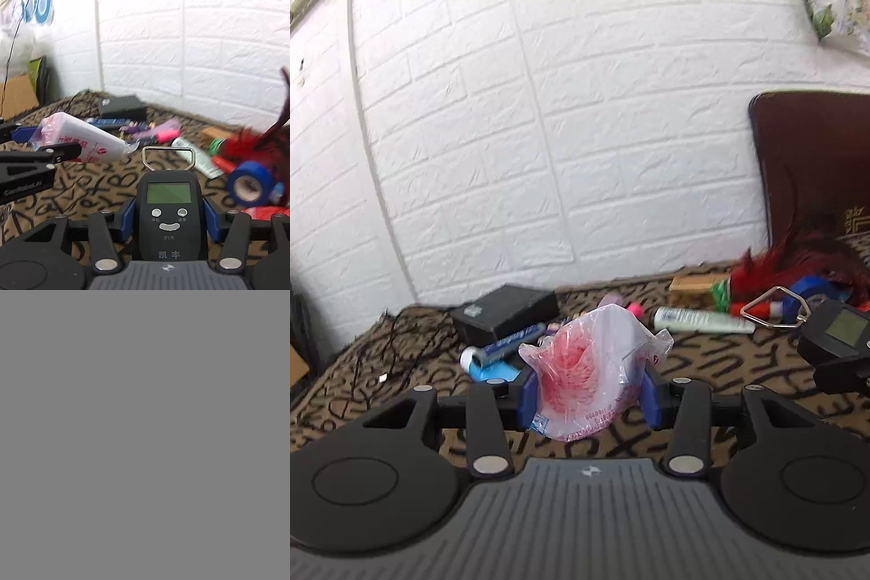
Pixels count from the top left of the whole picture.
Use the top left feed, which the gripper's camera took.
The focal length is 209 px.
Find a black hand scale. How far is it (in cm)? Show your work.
Position in the image: (169, 215)
Edges: (135, 216), (205, 213)
Size in pixels = √((205 - 135)² + (216 - 213)²) = 70 px
Physical size ≈ 3.7 cm
Distance from the camera = focal length × physical size / size in pixels = 209 × 3.7 / 70 = 11.0 cm
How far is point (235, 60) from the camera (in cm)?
37.8
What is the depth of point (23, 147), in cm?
34.6
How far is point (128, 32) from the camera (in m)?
0.48
